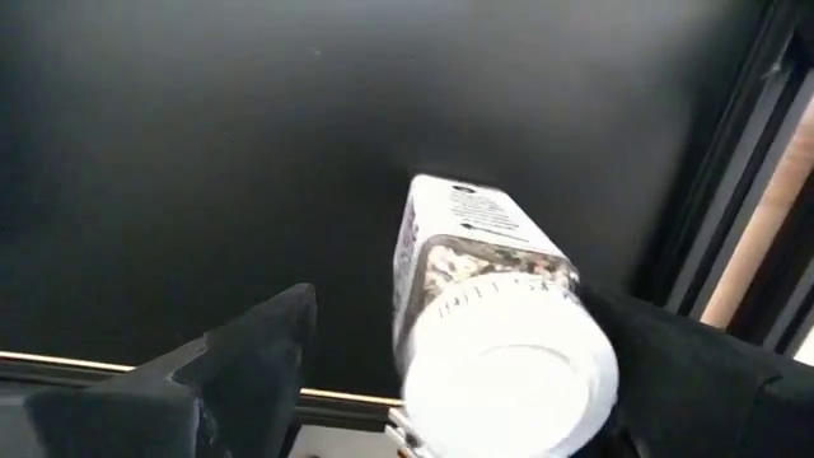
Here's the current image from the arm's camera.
Q: left/right distance from the fingertips to the lid at pixel (513, 377)
A: 0.007 meters right, more or less.
Q: How far into the scene is the lid at pixel (513, 377), counting from the camera?
A: Approximately 0.072 meters.
